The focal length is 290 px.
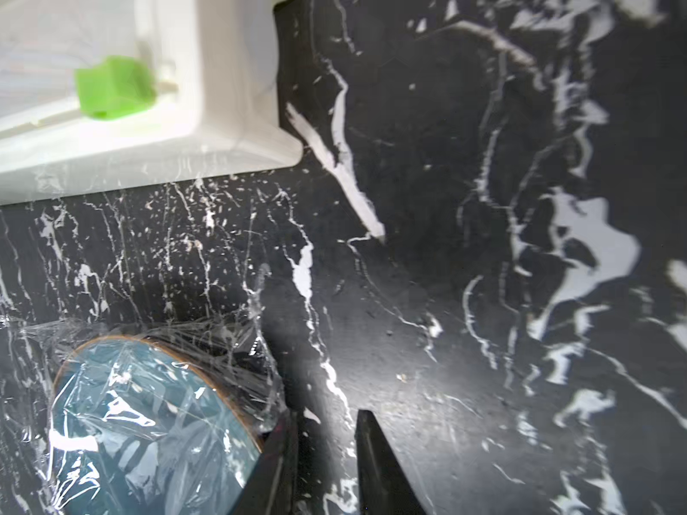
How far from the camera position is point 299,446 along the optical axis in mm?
74

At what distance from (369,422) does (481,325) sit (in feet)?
0.26

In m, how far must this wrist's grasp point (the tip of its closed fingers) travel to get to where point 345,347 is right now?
0.07

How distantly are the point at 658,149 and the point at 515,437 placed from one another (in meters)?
0.12

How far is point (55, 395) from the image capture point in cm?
19.6

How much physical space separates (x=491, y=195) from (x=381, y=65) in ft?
0.25

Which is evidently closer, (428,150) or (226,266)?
(428,150)

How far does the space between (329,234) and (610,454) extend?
153 mm

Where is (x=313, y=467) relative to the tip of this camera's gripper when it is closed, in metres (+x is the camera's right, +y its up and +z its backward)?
(-0.014, -0.068, -0.080)

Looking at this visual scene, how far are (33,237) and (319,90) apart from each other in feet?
0.93

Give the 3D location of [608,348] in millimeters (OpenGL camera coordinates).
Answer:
(108, -35, -125)

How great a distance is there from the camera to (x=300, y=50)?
147 millimetres

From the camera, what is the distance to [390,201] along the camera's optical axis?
0.471 ft

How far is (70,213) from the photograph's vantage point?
0.719ft

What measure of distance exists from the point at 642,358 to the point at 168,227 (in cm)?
25.4

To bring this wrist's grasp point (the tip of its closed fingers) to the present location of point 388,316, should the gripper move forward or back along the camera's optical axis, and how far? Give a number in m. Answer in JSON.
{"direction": "forward", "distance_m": 0.056}

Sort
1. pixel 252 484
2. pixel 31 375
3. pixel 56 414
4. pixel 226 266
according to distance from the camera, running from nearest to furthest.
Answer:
pixel 252 484, pixel 226 266, pixel 56 414, pixel 31 375

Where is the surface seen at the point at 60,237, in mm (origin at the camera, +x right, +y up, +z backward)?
(-236, 15, -226)

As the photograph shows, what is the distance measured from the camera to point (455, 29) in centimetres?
12.6

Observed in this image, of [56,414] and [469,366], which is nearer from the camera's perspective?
[469,366]

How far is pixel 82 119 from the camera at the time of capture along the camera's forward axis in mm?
98

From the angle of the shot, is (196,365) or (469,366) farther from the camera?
(196,365)

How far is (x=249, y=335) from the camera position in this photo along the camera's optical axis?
17.9 cm

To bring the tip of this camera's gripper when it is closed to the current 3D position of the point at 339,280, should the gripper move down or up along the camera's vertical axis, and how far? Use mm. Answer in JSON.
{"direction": "up", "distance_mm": 40}

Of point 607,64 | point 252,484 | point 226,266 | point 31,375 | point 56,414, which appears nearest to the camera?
point 252,484

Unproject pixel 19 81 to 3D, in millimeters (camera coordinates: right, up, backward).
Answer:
(-133, 68, -112)

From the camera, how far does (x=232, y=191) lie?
17.1 centimetres
